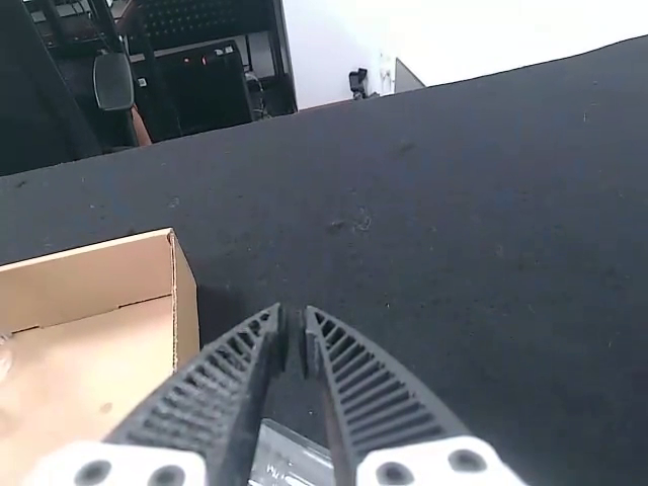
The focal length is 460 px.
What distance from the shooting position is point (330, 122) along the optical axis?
426mm

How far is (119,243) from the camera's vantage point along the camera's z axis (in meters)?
0.258

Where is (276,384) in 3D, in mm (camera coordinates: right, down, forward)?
(-22, 78, 243)

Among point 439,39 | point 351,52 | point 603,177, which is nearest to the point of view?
point 603,177

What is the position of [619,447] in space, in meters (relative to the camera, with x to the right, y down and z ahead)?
(0.133, 0.092, 0.201)

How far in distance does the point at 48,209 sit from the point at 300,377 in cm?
27.5

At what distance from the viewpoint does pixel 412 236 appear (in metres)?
0.308

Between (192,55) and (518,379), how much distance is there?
1.528 metres

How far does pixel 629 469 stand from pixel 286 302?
0.610 feet

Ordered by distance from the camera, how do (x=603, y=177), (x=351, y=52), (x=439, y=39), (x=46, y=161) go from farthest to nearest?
(x=351, y=52) > (x=439, y=39) > (x=46, y=161) > (x=603, y=177)

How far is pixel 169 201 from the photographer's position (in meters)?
0.370

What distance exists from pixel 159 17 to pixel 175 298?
5.378 ft

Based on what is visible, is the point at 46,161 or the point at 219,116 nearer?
the point at 46,161

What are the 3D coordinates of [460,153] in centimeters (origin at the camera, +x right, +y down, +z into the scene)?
(11.4, -6.8, 36.7)

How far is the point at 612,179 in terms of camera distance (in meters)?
0.323

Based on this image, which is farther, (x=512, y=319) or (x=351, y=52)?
(x=351, y=52)

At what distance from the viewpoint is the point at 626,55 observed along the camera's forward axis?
0.445 meters

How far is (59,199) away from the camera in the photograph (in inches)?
15.44

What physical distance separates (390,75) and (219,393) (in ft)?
4.713

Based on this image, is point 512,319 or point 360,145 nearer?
point 512,319

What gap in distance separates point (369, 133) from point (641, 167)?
0.205 m

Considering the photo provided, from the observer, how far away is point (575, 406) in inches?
8.52

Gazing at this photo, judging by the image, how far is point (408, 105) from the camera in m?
0.428
